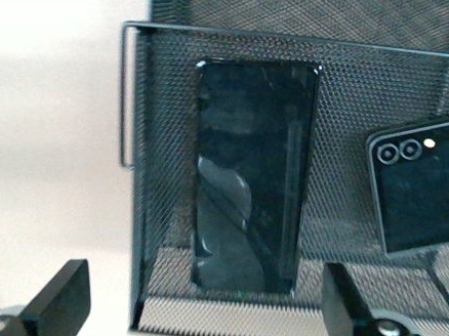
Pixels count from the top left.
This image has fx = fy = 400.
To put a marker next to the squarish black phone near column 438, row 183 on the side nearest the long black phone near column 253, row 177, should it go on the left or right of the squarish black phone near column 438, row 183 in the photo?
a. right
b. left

b

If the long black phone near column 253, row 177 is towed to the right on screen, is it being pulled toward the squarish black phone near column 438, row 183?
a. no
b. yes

b

